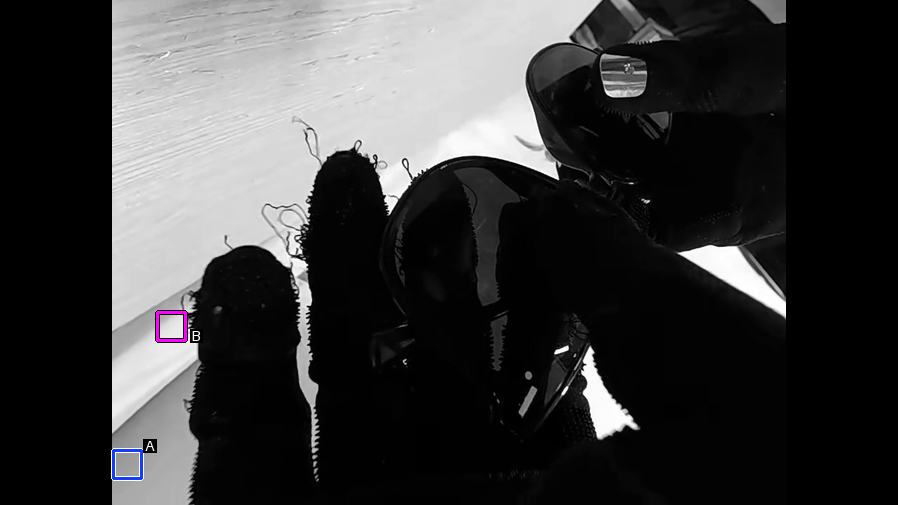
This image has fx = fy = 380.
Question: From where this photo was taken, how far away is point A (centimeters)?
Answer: 36.3 cm

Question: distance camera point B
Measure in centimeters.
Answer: 41.6 cm

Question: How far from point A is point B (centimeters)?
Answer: 13.3 cm

